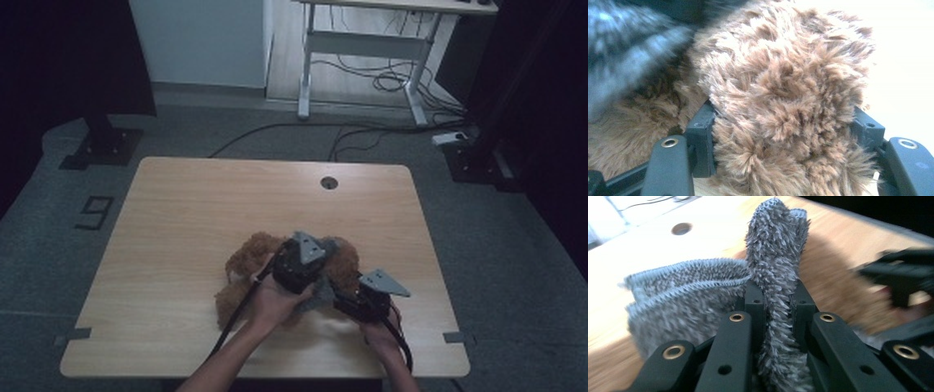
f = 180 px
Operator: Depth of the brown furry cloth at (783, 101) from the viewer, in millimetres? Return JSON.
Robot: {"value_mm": 74}
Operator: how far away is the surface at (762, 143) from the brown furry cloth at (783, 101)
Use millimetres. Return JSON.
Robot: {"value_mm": 19}
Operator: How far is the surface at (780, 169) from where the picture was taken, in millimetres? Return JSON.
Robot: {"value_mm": 72}
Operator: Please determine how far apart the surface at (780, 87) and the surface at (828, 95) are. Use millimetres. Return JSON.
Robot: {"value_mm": 20}
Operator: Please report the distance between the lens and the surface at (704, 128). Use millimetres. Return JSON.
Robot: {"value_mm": 72}
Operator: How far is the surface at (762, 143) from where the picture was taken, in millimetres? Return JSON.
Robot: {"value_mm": 74}
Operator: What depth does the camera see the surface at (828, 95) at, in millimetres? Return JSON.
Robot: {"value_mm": 73}
